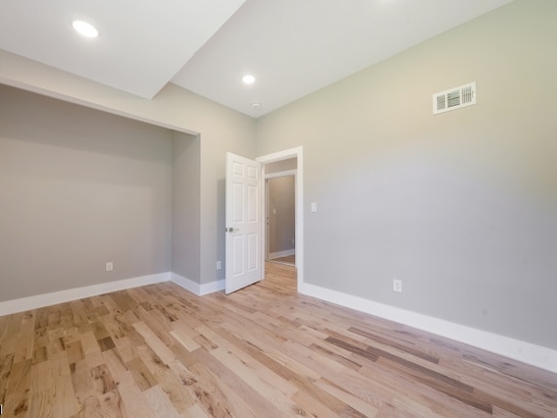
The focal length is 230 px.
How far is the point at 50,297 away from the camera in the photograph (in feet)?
8.64

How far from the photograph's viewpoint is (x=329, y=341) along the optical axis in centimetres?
209

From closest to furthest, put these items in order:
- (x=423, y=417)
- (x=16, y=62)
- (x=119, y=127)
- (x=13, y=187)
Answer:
(x=423, y=417)
(x=16, y=62)
(x=13, y=187)
(x=119, y=127)

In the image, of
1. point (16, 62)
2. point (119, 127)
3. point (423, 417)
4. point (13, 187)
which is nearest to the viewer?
point (423, 417)

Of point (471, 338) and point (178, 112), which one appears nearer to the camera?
point (471, 338)

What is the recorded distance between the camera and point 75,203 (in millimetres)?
2846

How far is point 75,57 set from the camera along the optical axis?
1929 mm

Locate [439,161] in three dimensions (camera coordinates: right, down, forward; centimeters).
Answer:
(148, -44, 224)

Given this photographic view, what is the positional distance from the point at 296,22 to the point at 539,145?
2120 millimetres

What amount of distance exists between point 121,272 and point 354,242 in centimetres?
326

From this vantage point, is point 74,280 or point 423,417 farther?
point 74,280

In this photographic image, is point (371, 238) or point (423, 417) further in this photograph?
point (371, 238)

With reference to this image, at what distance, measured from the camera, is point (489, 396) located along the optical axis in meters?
1.53

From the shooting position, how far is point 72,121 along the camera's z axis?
9.21ft

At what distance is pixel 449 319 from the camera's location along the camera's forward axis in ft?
7.18

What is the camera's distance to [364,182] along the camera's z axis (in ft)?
8.91

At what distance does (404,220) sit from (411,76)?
4.74ft

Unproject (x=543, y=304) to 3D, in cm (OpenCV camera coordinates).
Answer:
(194, 70, 183)

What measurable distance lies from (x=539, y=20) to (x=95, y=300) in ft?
16.7

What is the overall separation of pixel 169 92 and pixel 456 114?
312 cm

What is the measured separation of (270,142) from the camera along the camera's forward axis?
147 inches

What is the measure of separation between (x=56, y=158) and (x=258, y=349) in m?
3.24

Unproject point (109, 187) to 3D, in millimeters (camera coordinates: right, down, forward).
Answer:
(-2410, -298, 3141)
